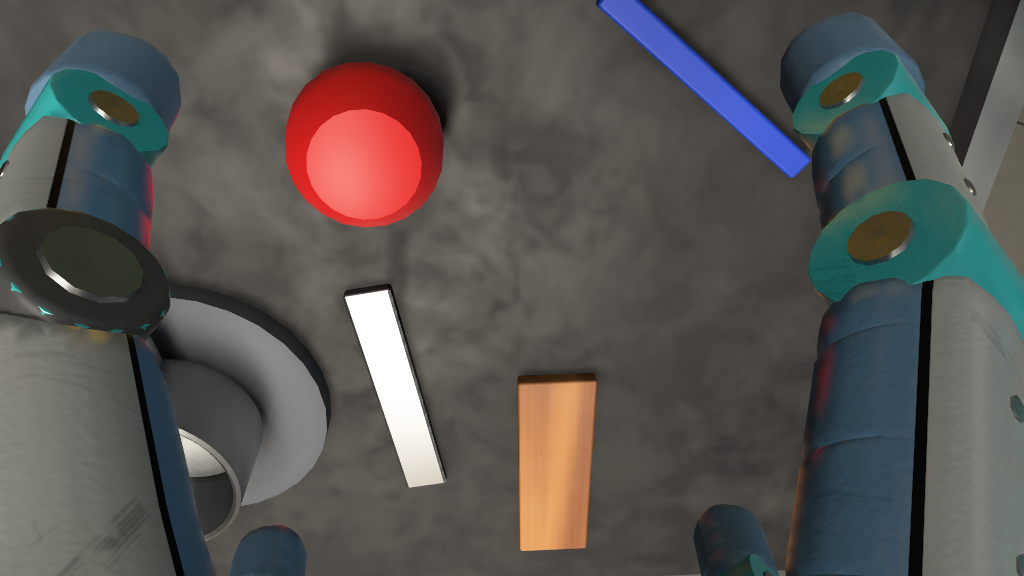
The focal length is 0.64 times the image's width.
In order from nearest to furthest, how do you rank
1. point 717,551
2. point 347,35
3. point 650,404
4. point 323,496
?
point 717,551, point 347,35, point 650,404, point 323,496

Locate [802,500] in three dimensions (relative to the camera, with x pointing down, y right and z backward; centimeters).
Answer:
(1.7, 2.3, -5.3)

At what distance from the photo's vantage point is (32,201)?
0.204 feet

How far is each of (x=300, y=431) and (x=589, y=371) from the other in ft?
0.610

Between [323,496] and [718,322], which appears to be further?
[323,496]

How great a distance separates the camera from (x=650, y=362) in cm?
42.2

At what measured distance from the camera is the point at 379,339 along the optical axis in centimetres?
39.4

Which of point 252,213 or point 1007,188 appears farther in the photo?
point 1007,188

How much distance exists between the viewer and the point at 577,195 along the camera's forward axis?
361 millimetres

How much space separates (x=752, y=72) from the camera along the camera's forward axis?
0.331m

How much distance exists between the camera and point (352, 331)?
1.313 feet

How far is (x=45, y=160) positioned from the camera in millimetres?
67

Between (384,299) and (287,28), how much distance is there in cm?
14.9

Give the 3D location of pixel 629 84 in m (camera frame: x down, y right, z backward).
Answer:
(-0.102, 0.059, -0.332)

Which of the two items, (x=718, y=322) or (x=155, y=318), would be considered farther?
(x=718, y=322)

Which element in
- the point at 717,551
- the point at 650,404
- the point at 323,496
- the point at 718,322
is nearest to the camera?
the point at 717,551

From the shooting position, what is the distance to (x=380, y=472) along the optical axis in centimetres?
46.1

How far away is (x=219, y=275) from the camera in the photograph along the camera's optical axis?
377 millimetres

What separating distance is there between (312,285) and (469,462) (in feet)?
0.552

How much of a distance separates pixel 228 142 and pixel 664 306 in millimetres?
259

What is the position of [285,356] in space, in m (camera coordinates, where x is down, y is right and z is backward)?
(0.040, -0.133, -0.388)

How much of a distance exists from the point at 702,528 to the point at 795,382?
32.0 centimetres

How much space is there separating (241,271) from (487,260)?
0.458 ft
